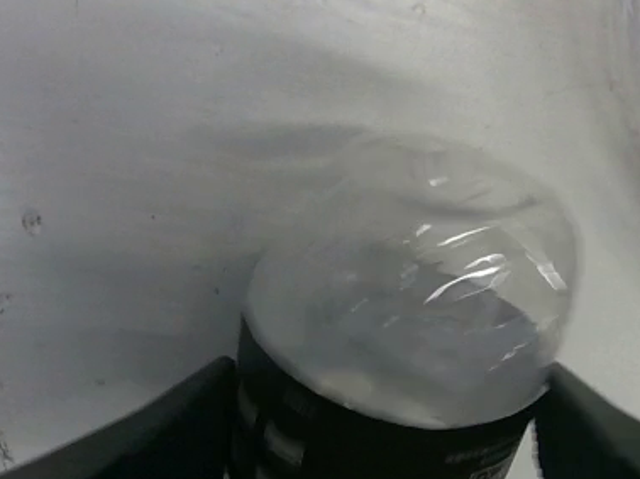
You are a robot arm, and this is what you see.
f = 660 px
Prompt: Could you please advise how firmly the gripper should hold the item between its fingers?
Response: Gently, to avoid crushing it.

Prompt: How far off is the spot at (337, 403) from whoever took this picture (inches)? Roughly is fine. Reply in plain English.
Response: Estimated at 4 in.

Prompt: Please tell me the depth of the spot at (544, 83) as seen from the camera. (Unit: inches) Roughly is fine. Reply in plain English.
Response: Approximately 6 in.

Prompt: Identify whichever of the spot at (380, 192) and the spot at (175, 410) lies farther from the camera. Reply in plain English.
Response: the spot at (380, 192)

Prompt: Between the spot at (151, 85) and the black-labelled bottle at (380, 474), which is nearer the lens? Reply in plain English.
Response: It's the black-labelled bottle at (380, 474).

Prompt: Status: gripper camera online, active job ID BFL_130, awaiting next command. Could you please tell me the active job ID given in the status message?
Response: BFL_130

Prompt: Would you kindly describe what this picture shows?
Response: A clear, shiny, rounded plastic-like object with a black printed band around its lower part sits between two dark gripper fingers, against a scuffed pale grey surface.

